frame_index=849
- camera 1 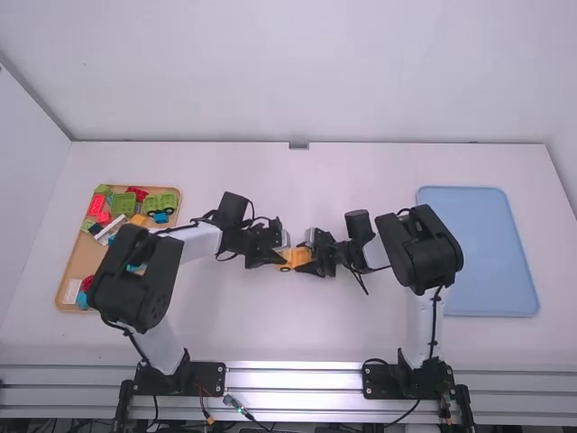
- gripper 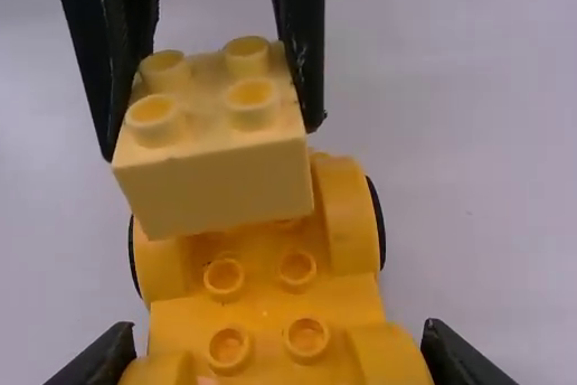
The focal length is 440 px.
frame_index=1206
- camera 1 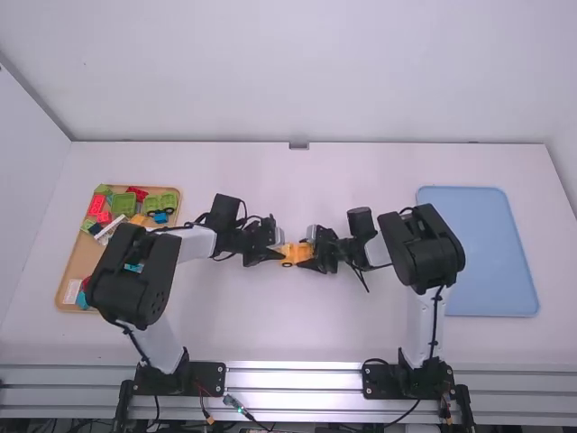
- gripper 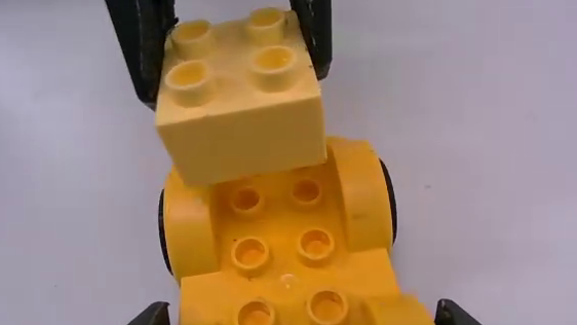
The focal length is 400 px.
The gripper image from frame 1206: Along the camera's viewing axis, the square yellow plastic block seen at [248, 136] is 8 cm out.
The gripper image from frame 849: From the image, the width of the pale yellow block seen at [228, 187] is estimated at 3 cm.
